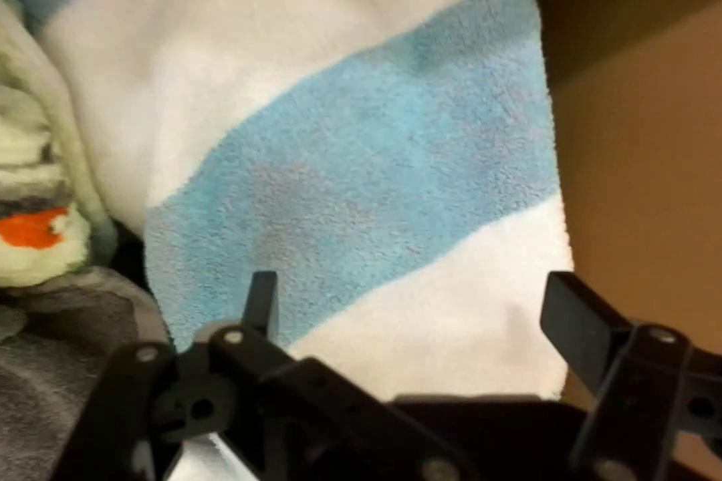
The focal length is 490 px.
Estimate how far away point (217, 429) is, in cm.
11.7
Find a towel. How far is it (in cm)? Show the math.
Pixel: (319, 132)
Edges: (103, 199), (560, 199)
Size in the image = 560 - 103 = 457 px
Real size ≈ 21.0 cm
Distance = focal length × real size / size in the image = 490 × 21.0 / 457 = 22.5 cm
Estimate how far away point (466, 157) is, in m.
0.235
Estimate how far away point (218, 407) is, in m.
0.116
